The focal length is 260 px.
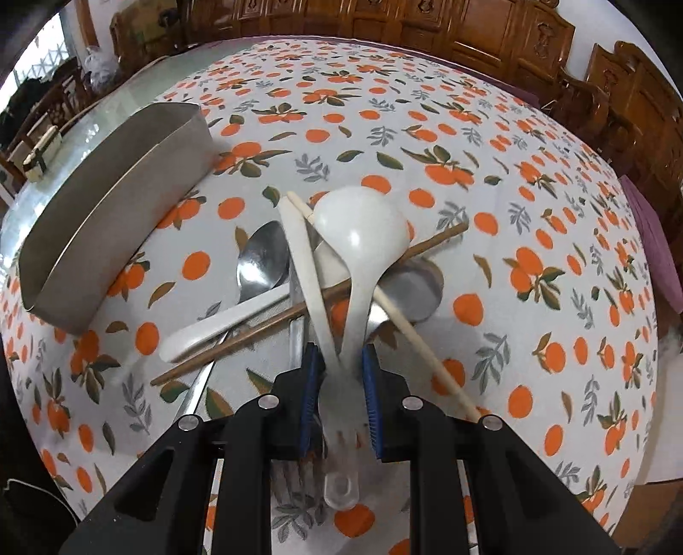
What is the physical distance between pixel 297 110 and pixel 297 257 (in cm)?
19.9

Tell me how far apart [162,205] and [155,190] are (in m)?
0.016

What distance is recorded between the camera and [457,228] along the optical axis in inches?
6.24

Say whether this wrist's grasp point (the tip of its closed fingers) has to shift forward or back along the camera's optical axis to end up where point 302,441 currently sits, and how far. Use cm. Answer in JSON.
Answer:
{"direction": "back", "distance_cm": 6.3}

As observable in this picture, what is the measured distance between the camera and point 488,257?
15.8 cm

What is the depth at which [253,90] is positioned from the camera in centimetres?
26.0

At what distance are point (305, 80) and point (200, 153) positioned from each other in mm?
210

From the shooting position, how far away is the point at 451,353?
0.433 feet

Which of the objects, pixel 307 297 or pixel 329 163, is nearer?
pixel 307 297

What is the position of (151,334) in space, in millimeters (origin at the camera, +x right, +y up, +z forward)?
(-117, -29, 131)

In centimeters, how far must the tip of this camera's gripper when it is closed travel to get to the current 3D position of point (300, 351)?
2.2

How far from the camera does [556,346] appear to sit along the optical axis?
13.2 centimetres

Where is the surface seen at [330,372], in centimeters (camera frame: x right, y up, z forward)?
(-0.4, -4.0, 12.1)

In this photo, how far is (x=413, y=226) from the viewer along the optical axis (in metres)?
0.166

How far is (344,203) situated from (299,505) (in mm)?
158

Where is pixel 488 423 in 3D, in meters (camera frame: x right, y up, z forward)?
(0.046, -0.042, 0.063)

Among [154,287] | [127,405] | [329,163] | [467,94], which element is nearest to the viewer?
[127,405]

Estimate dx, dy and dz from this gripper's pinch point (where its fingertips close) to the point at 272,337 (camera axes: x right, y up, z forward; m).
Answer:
(-0.036, 0.010, 0.005)

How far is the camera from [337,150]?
19.7 cm

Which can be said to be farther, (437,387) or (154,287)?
(154,287)

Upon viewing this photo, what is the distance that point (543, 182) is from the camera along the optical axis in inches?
7.95

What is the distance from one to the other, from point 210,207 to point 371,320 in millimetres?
141

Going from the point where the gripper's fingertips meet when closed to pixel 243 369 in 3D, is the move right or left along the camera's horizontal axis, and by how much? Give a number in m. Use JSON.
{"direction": "left", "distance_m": 0.051}

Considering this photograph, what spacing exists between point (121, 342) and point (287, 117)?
0.248 metres

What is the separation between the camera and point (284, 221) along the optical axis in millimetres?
141

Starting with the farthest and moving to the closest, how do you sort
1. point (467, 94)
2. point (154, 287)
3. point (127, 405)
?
point (467, 94) > point (154, 287) > point (127, 405)
